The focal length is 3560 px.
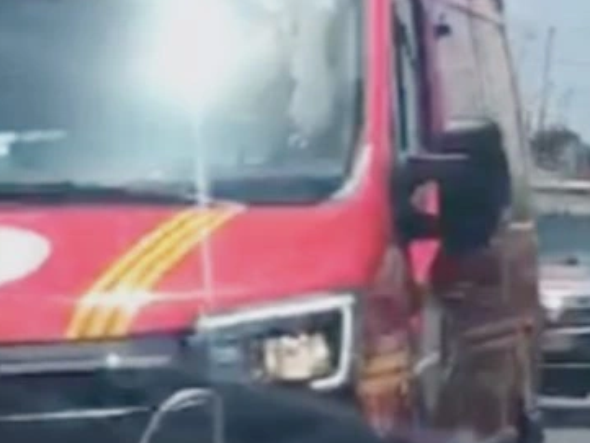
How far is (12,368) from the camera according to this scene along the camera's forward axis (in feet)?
30.7

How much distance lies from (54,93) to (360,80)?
0.90 m

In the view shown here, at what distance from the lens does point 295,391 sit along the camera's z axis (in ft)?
31.1

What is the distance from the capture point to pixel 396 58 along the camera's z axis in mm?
10712

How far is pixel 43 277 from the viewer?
9.59 metres

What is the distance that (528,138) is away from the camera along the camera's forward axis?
14789mm

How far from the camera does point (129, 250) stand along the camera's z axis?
9717 mm

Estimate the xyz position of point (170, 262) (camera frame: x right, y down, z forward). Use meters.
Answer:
(-0.34, 0.11, 9.66)

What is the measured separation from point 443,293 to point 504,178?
0.46 meters

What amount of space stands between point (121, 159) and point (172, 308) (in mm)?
959

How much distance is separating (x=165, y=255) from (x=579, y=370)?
16.4m

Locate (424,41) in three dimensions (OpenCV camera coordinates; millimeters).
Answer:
(410, -571, 11306)

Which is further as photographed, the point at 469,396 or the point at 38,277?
the point at 469,396

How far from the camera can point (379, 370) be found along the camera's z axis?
987 cm

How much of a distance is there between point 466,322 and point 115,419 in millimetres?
2442

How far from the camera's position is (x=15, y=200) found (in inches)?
397

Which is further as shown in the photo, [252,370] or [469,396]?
[469,396]

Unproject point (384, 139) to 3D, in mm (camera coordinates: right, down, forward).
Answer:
(261, -237, 10340)

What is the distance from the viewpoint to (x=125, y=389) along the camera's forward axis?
30.6 feet

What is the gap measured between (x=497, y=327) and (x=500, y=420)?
0.39 m
